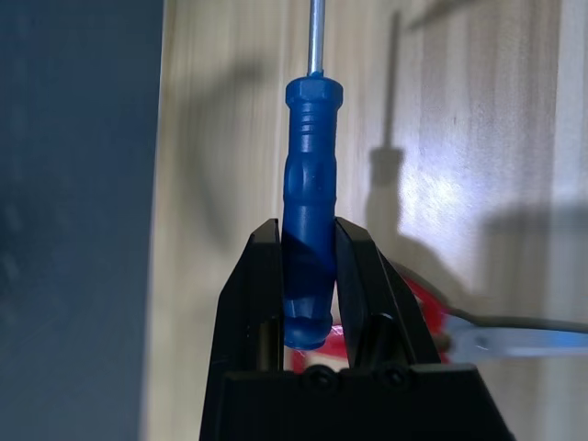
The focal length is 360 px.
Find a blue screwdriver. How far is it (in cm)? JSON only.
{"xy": [309, 248], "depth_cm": 12.1}
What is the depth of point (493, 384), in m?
0.136
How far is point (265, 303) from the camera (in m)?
0.085
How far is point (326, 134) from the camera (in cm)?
12.0
